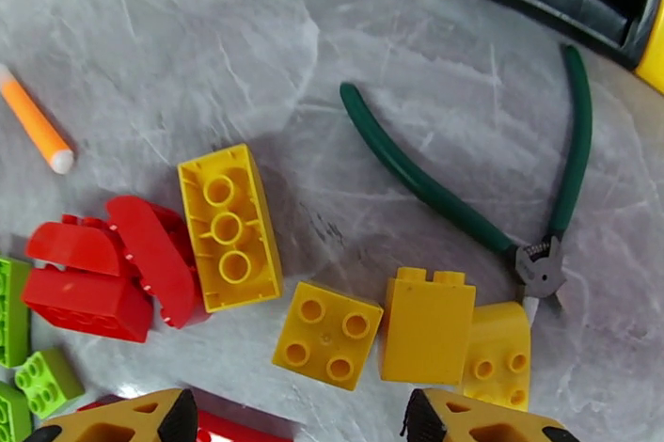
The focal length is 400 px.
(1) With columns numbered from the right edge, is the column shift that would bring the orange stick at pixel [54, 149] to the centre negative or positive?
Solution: negative
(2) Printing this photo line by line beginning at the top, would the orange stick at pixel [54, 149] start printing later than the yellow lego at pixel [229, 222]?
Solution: no
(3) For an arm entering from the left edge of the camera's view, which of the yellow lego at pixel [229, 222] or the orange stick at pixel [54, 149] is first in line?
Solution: the orange stick
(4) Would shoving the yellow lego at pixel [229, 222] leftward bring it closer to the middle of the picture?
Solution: no
